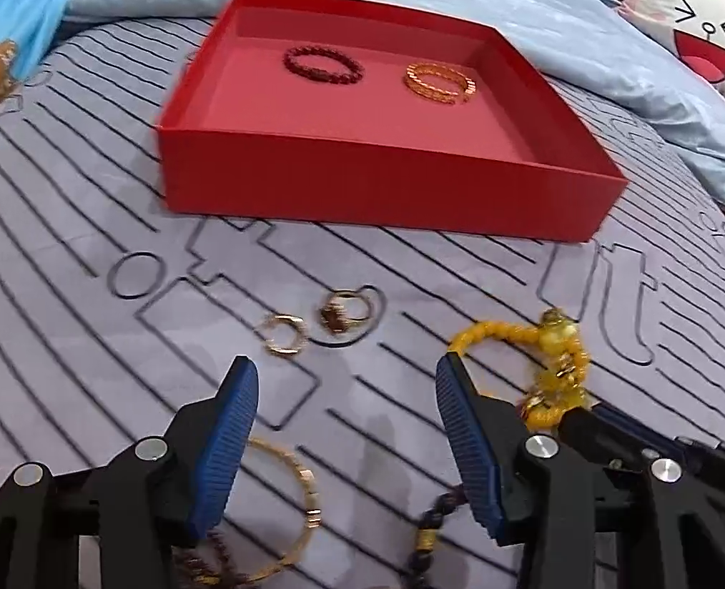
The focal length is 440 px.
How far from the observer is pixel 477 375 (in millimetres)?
181

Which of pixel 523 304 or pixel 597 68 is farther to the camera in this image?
pixel 597 68

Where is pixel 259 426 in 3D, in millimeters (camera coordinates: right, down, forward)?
(-36, 48, 151)

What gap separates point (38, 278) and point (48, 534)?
0.486 feet

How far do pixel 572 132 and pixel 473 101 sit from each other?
0.11m

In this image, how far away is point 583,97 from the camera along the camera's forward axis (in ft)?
1.33

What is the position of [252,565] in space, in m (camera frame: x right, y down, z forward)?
(-0.034, 0.090, 0.121)

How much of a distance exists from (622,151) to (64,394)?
17.51 inches

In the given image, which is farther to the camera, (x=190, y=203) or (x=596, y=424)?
(x=190, y=203)

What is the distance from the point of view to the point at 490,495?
7.3 cm

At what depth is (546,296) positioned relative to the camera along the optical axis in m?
0.21

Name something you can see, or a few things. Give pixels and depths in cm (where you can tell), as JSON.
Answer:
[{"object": "yellow bead bracelet", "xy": [545, 364]}, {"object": "dark red bead bracelet", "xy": [324, 61]}, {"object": "red tray", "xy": [386, 178], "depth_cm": 19.1}, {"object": "thin gold bangle", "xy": [301, 507]}]

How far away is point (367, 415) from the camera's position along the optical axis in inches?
6.37

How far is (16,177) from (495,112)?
347mm

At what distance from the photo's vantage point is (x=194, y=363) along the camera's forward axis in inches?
6.23

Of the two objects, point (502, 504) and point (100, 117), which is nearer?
point (502, 504)

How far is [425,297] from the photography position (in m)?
0.20

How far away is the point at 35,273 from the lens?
161mm
